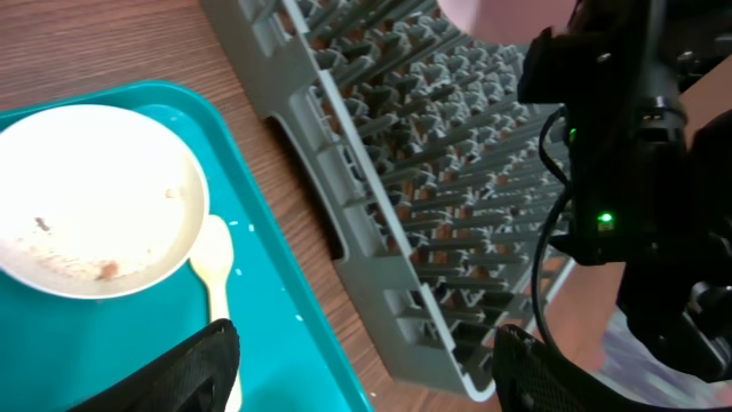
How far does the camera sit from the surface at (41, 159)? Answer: 0.232 m
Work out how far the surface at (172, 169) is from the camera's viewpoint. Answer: 0.276 m
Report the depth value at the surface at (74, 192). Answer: 0.246 m
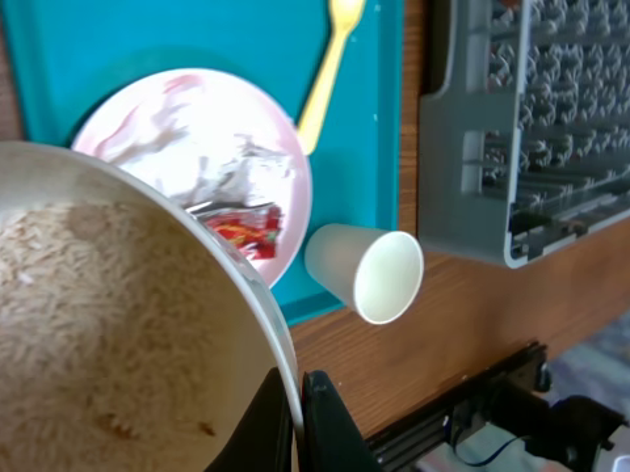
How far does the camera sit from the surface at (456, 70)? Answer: 0.400 m
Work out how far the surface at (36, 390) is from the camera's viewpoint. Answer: 0.125 m
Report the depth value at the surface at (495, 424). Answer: 0.585 m
